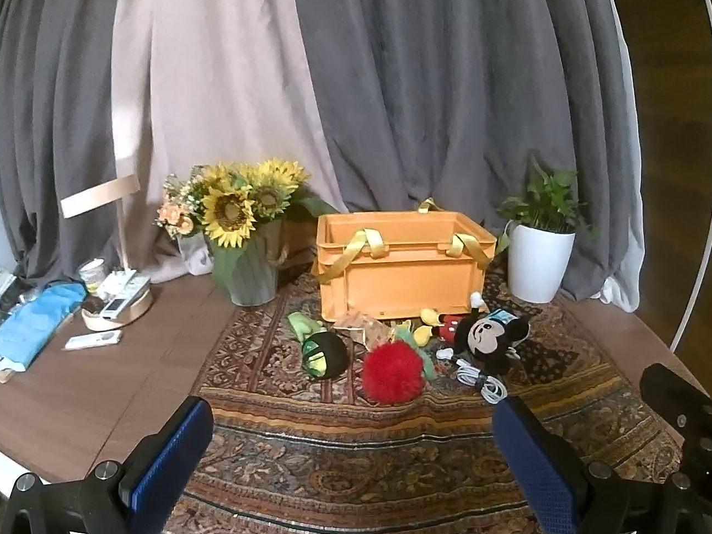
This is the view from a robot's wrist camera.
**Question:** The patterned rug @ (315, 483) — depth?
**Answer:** It's about 31.1cm away.

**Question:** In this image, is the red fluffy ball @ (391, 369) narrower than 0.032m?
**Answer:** no

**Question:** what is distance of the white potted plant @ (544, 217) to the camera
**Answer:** The white potted plant @ (544, 217) sits about 55.0cm away.

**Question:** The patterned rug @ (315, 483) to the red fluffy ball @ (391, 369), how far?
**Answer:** It's about 15.8cm.

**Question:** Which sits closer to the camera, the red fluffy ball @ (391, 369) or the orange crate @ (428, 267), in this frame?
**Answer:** That would be the red fluffy ball.

